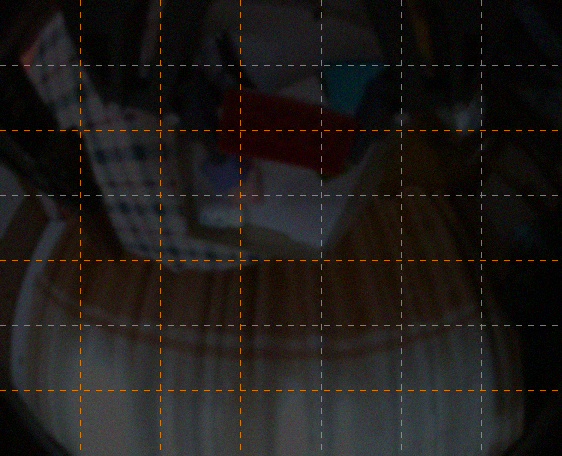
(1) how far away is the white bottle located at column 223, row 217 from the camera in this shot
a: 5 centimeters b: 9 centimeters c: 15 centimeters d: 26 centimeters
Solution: d
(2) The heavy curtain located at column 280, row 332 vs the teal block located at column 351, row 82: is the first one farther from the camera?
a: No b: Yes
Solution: b
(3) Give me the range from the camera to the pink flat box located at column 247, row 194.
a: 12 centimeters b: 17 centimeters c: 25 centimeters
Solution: c
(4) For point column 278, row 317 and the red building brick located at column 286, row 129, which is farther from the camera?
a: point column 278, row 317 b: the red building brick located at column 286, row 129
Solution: a
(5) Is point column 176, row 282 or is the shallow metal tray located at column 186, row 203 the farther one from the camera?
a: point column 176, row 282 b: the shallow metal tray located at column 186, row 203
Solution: a
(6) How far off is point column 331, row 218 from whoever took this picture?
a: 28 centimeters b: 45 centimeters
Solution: a
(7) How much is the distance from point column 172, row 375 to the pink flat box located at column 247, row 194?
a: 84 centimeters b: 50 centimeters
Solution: b
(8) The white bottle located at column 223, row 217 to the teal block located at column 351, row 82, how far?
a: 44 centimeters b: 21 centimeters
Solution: b
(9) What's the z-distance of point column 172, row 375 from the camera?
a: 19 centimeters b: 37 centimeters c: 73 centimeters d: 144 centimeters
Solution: b
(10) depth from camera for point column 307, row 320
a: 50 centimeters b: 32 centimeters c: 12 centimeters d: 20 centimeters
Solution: a
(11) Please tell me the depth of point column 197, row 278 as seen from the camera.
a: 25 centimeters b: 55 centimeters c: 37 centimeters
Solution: b
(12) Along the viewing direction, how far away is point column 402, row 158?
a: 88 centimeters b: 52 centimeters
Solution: a
